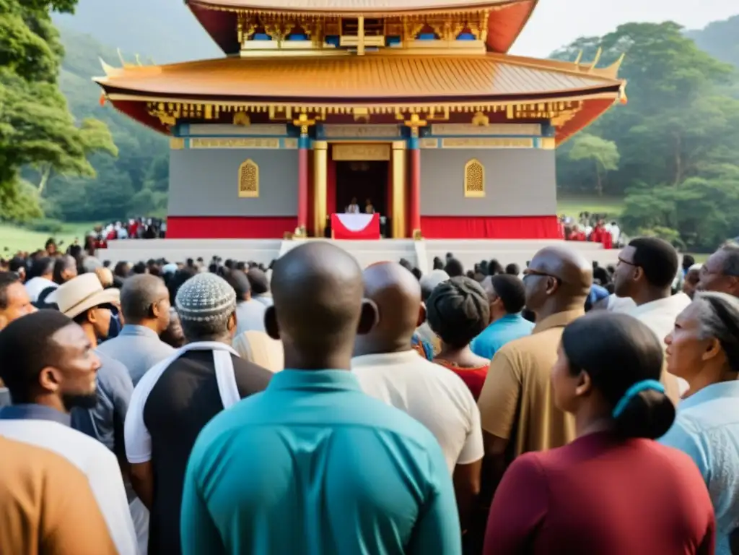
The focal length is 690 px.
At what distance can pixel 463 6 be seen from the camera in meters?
20.0

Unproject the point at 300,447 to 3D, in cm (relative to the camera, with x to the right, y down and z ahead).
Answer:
(-15, 37, 150)

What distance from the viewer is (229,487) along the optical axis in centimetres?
150

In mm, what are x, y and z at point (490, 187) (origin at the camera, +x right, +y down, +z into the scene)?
(3369, -2504, 19109)

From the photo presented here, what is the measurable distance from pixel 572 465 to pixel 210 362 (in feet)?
4.69

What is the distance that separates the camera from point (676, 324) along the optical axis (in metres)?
2.47

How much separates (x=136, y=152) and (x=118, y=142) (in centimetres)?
172

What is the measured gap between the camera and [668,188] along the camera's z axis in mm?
38688

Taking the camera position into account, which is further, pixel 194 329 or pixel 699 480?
pixel 194 329

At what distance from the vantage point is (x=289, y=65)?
66.3 feet

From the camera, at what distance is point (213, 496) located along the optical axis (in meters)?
1.52

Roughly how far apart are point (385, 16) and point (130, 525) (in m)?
20.4

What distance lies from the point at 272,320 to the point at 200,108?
1682cm

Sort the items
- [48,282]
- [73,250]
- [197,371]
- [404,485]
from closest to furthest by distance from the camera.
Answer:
1. [404,485]
2. [197,371]
3. [48,282]
4. [73,250]

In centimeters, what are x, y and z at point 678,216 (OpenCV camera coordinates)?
(1697, -335, 3762)

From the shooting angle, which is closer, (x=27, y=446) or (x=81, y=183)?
(x=27, y=446)

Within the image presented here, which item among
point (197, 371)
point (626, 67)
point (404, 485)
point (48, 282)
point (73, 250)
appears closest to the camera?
point (404, 485)

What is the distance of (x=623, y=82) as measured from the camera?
664 inches

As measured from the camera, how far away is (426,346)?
416 cm

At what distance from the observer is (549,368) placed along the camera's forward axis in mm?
2773

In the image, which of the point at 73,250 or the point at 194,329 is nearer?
the point at 194,329

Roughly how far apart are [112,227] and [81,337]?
68.7 feet

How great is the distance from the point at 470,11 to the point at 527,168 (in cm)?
519
